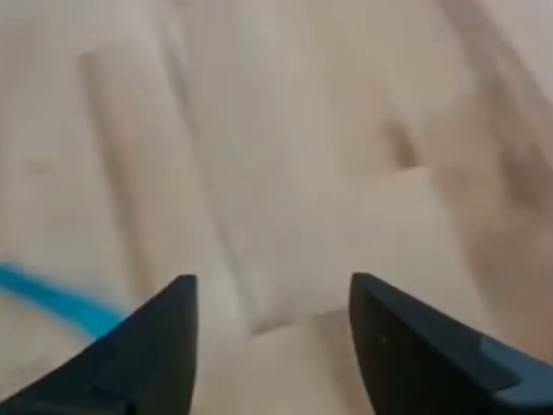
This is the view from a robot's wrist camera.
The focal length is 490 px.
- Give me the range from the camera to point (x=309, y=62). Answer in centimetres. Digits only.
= 21.8
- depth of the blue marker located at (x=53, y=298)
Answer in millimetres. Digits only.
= 208
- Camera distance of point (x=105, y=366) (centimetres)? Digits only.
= 6.2
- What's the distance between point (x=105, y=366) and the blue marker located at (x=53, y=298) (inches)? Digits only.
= 6.5
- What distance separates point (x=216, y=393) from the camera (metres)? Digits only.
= 0.192
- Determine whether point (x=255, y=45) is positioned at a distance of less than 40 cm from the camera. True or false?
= True.
